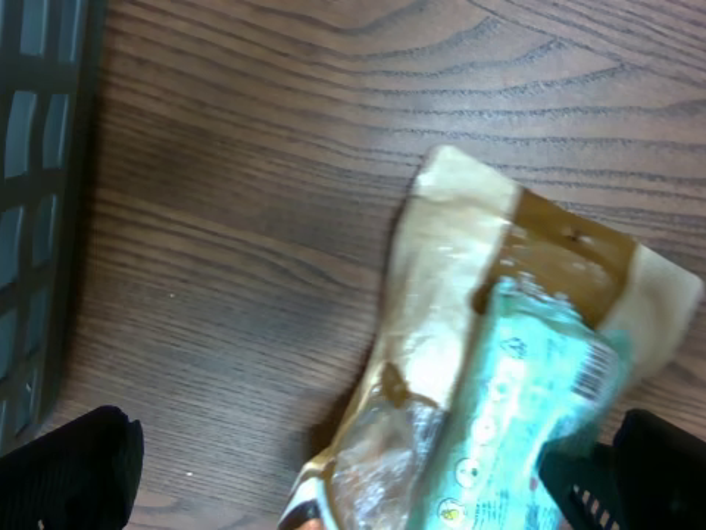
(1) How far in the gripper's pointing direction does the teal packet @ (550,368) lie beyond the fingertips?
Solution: 0.092m
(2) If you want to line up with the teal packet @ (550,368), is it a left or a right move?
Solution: Right
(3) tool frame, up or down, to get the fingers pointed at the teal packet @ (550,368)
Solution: Down
